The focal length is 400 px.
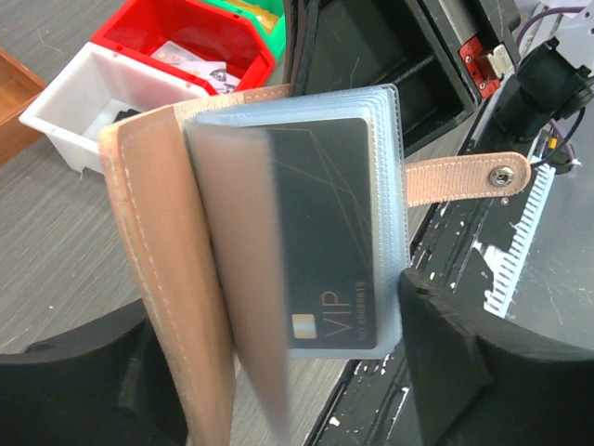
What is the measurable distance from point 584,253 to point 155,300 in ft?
1.934

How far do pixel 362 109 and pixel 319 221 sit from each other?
37 millimetres

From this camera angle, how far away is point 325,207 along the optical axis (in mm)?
126

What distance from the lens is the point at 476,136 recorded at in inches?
22.22

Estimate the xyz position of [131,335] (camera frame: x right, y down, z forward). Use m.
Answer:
(-0.034, 0.023, 0.084)

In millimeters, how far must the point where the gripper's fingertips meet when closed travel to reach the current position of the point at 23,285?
388

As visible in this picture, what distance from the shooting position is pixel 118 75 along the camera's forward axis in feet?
1.534

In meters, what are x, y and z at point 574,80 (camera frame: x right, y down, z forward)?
(0.317, -0.163, 0.444)

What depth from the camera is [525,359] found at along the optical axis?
6.0 cm

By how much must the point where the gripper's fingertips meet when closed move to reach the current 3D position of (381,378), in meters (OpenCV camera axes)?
(0.087, 0.145, 0.268)

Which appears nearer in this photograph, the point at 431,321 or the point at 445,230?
the point at 431,321

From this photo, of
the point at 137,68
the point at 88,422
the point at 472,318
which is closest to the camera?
the point at 88,422

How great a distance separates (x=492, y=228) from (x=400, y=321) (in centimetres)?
42.7

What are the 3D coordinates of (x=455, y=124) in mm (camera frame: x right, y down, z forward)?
(55, -35, 138)

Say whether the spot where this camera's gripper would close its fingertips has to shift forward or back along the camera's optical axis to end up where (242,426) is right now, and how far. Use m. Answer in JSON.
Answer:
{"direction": "forward", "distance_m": 0.236}

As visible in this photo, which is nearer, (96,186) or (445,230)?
(96,186)

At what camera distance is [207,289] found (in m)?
0.114

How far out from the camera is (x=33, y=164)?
46.7cm

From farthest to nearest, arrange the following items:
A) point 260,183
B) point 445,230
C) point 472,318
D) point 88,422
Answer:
point 445,230 → point 260,183 → point 472,318 → point 88,422

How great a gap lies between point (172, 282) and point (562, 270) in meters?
0.548

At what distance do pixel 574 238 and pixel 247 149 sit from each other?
1.830ft

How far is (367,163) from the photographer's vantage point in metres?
0.120

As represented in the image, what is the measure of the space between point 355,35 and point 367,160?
0.046m

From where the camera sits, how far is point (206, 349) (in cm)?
10.4

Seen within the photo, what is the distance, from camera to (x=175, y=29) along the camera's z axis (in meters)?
0.540

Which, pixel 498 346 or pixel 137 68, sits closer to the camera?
pixel 498 346

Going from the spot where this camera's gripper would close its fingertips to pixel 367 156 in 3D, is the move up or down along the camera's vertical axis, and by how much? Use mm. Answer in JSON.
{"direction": "up", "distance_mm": 39}
